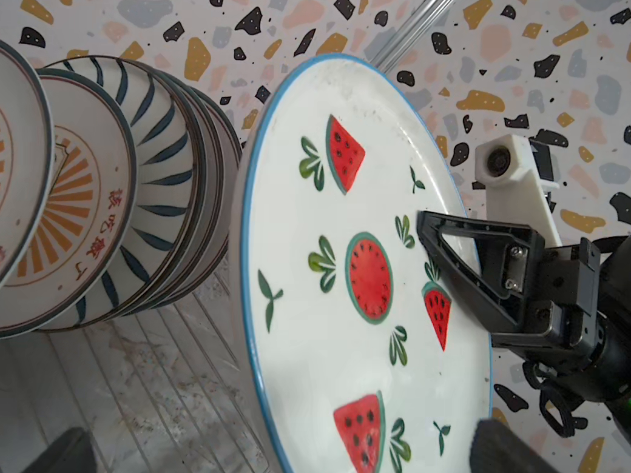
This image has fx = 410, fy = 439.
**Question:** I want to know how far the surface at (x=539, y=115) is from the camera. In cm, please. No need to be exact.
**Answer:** 72 cm

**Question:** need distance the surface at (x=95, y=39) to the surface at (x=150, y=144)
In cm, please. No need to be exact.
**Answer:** 25 cm

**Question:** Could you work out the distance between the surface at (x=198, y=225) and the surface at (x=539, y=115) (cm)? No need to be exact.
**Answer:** 65 cm

